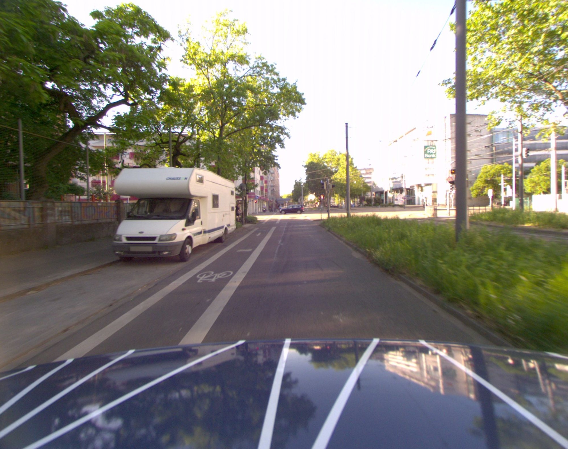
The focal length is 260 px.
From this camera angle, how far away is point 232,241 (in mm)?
12819

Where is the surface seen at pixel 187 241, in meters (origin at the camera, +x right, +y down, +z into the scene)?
(-2.94, 0.51, 8.10)

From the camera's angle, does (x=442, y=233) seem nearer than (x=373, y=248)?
Yes

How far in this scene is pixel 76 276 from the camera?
655cm

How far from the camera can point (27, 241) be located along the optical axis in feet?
29.0

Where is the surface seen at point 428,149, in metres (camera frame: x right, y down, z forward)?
(41.72, -21.75, 73.19)

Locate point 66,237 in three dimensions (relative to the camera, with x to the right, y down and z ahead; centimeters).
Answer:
(-844, 46, 1033)

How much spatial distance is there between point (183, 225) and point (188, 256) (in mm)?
935

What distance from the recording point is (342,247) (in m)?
9.81

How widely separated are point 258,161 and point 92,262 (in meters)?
19.7

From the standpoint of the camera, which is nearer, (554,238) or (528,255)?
(528,255)

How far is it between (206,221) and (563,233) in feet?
47.6

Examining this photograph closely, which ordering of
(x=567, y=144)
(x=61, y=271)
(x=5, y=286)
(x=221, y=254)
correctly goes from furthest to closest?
1. (x=567, y=144)
2. (x=221, y=254)
3. (x=61, y=271)
4. (x=5, y=286)

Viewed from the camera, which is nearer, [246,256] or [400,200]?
[246,256]

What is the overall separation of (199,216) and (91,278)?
3356 mm

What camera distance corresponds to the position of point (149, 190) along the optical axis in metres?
7.40

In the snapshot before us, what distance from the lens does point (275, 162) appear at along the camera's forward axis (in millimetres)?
25828

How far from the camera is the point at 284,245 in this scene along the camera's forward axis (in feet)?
35.5

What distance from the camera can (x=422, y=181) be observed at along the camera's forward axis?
7482cm

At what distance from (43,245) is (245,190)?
1372cm

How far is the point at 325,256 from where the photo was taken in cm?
837

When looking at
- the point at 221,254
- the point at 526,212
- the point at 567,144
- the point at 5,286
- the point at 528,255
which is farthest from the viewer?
the point at 567,144

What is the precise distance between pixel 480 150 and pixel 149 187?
86649 millimetres
